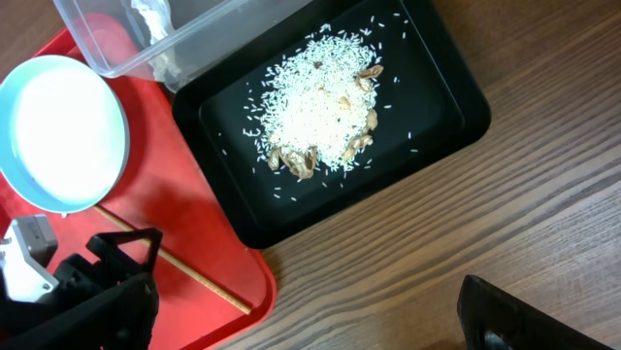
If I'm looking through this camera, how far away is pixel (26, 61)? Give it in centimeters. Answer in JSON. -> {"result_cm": 36.3}
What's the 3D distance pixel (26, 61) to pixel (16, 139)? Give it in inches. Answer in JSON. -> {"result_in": 4.0}
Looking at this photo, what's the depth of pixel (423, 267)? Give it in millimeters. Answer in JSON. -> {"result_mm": 339}
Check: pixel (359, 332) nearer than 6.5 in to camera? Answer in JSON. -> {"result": false}
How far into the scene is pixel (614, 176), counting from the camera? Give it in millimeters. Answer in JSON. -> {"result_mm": 302}
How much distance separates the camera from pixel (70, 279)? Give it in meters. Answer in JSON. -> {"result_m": 0.264}
